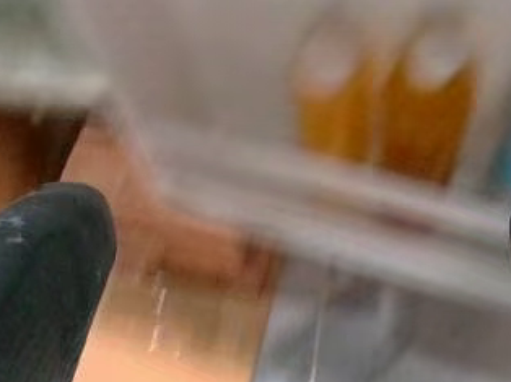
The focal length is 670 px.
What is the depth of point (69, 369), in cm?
8.7
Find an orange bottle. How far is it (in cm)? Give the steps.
Position in the image: (331, 69)
Endpoints: (291, 85), (374, 90)
Size in the image = √((374 − 291)² + (90 − 85)²) = 83 px
Physical size ≈ 5.5 cm
Distance = focal length × physical size ÷ size in the image = 670 × 5.5 ÷ 83 = 44.4 cm
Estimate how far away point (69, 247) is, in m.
0.08
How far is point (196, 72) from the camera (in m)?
0.51
